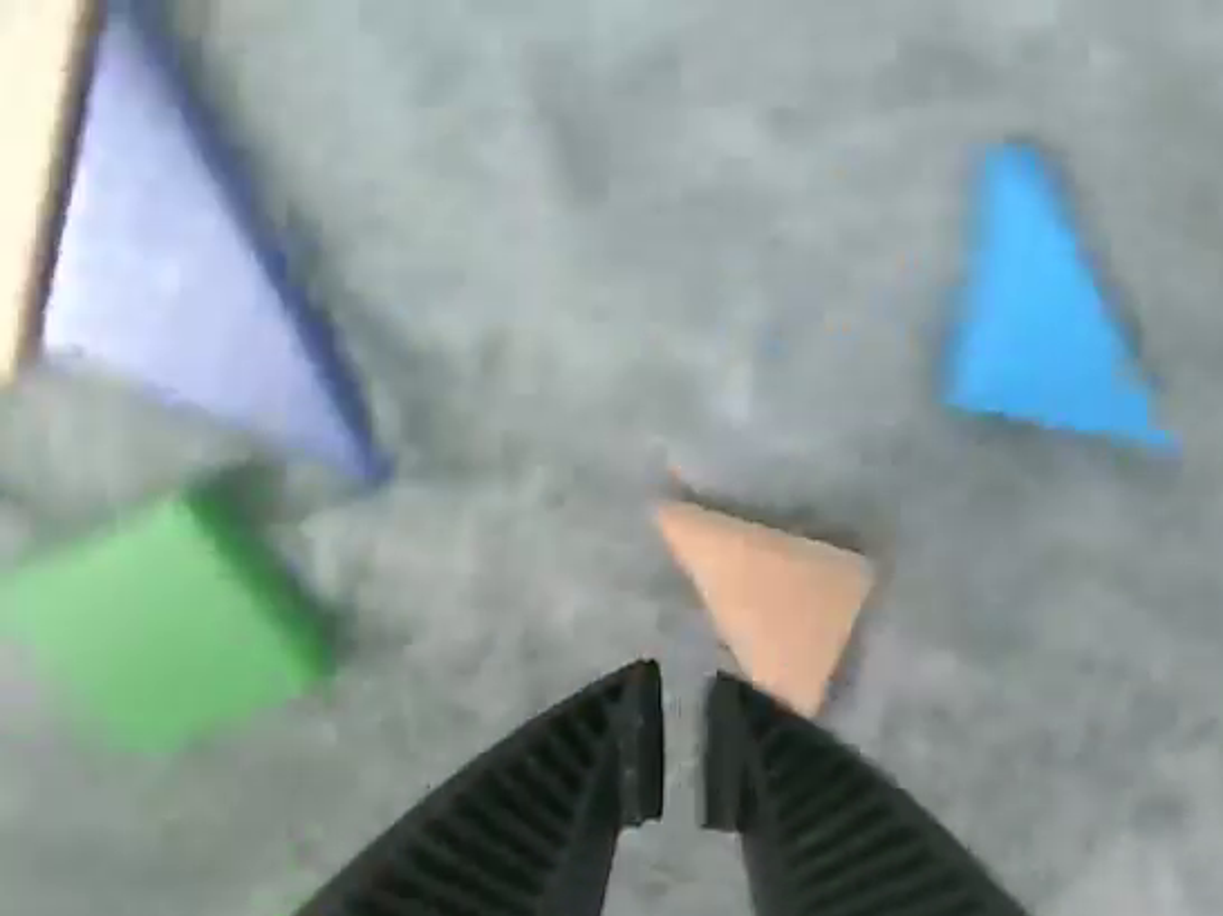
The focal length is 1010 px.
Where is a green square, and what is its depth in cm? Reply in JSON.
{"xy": [166, 625], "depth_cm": 15.6}
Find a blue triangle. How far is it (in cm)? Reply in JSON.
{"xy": [175, 301], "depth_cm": 14.3}
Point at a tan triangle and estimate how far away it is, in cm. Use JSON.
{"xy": [785, 594], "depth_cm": 15.8}
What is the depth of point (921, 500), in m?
0.16
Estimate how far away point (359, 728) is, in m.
0.17
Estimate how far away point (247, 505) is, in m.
0.16
